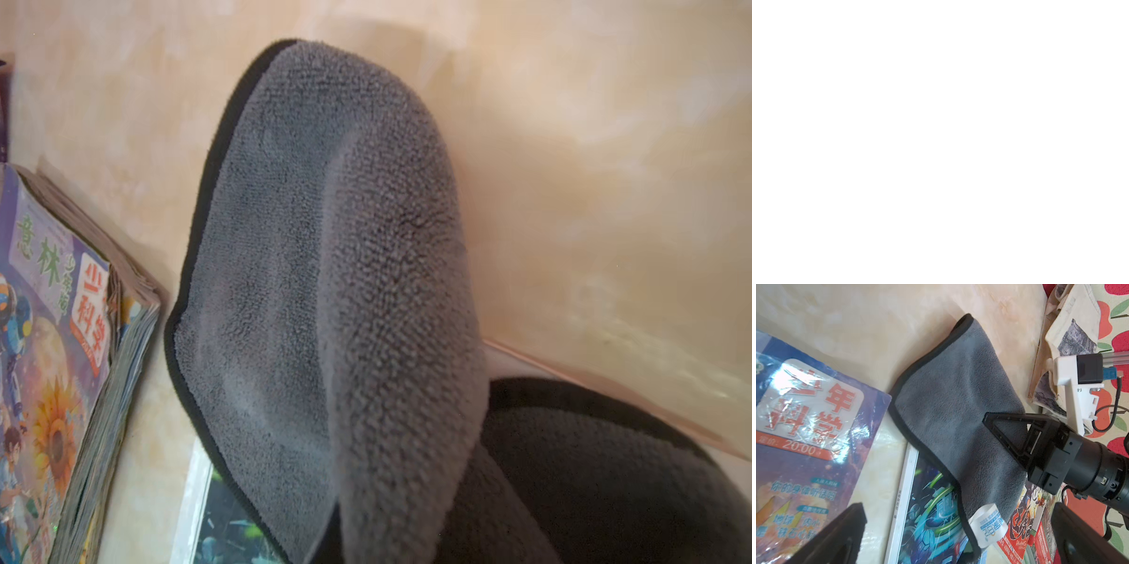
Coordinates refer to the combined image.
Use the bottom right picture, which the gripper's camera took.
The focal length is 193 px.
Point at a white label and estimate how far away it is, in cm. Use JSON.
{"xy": [986, 526], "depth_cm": 23.1}
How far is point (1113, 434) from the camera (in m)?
0.67
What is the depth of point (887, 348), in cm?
18.7
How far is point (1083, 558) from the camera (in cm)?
7.5
